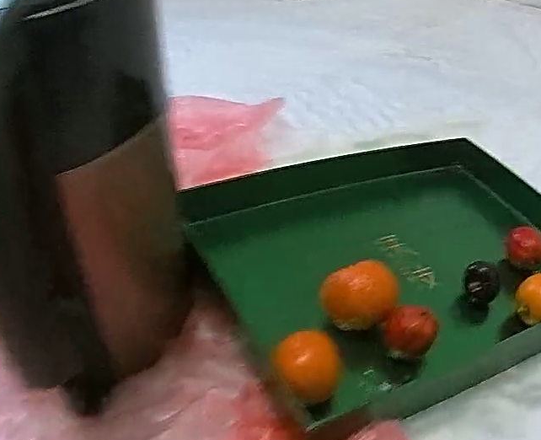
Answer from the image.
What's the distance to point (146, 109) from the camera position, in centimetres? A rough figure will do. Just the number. 23
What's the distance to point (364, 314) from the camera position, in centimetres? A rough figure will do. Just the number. 29
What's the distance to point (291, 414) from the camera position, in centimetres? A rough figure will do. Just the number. 24
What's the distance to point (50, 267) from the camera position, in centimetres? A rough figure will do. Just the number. 22
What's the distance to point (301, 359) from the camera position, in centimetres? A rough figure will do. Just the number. 25
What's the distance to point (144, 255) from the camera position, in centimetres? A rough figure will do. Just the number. 26
